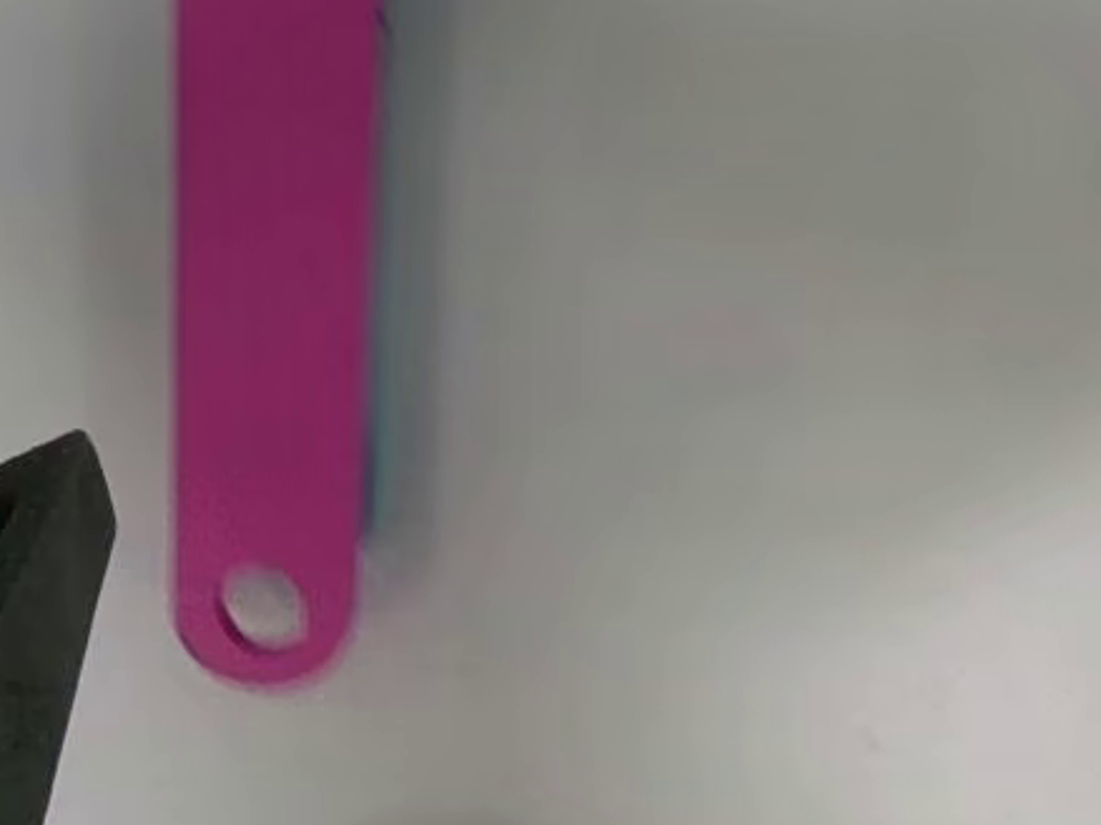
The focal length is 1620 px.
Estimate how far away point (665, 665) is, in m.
0.192
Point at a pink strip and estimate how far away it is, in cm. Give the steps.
Pixel: (304, 26)
Opposite edges: (175, 174), (373, 175)
Size in the image = √((373 - 175)² + (175 - 174)²) = 198 px
Physical size ≈ 2.0 cm
Distance = focal length × physical size / size in the image = 1620 × 2.0 / 198 = 16.4 cm
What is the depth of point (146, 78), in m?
0.175
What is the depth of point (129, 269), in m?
0.181
